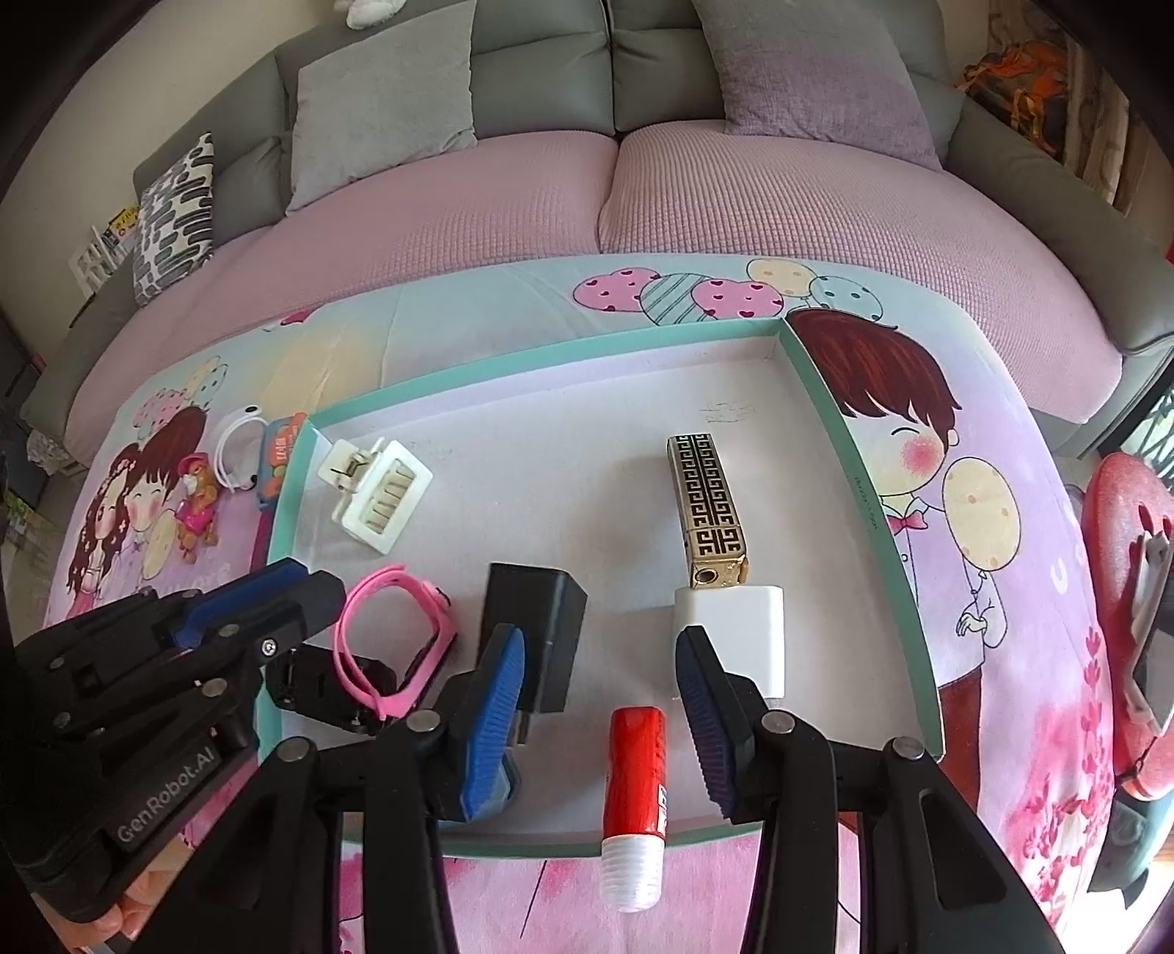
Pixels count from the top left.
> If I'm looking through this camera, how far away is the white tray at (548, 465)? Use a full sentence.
From the lens, the white tray at (548, 465) is about 22.5 centimeters away.
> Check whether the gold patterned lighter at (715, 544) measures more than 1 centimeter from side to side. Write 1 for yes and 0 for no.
1
